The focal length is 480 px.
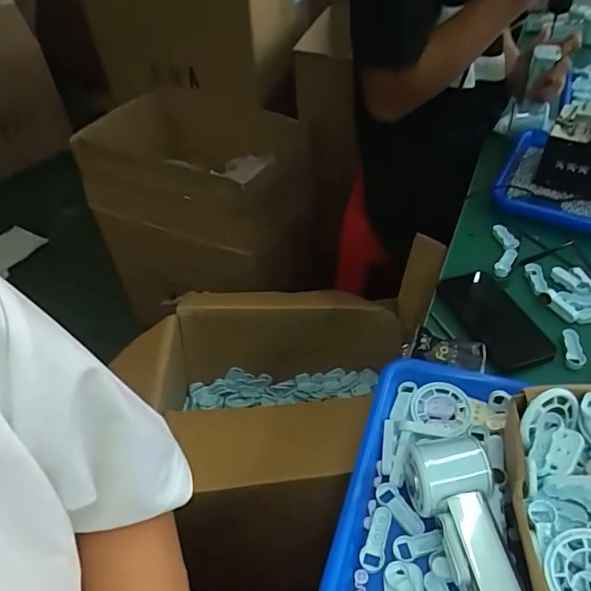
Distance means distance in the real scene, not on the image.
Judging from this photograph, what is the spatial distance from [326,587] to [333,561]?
18 millimetres

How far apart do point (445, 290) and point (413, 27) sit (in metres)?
0.475

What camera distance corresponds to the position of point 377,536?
1.213 ft

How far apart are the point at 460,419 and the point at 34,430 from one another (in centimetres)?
34.7

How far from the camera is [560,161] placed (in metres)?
0.643

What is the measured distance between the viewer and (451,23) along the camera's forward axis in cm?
58.8

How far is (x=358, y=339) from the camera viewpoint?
91.0 centimetres

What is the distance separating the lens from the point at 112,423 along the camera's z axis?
246 millimetres

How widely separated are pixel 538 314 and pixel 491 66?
40.8 cm

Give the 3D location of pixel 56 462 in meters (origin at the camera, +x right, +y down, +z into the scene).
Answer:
(-0.109, 0.077, 0.227)

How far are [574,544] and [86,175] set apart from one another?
1168mm

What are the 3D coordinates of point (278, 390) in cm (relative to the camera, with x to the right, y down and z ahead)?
(-3.2, 19.3, 96.5)

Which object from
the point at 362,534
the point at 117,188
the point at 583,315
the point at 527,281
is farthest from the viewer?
the point at 117,188

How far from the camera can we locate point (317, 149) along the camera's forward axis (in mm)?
1258

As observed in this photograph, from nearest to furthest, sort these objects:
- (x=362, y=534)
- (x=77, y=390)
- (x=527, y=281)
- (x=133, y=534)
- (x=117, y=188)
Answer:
(x=77, y=390)
(x=133, y=534)
(x=362, y=534)
(x=527, y=281)
(x=117, y=188)

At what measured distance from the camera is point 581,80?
34.35 inches

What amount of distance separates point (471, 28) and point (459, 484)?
53.6cm

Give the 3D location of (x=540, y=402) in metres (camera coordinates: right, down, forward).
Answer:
(0.188, 0.083, 0.345)

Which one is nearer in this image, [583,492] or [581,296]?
[583,492]

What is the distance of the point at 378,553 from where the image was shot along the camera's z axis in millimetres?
358

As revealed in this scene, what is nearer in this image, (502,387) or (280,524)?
(502,387)

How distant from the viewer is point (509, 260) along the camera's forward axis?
0.581 metres

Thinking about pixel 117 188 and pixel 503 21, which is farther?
pixel 117 188
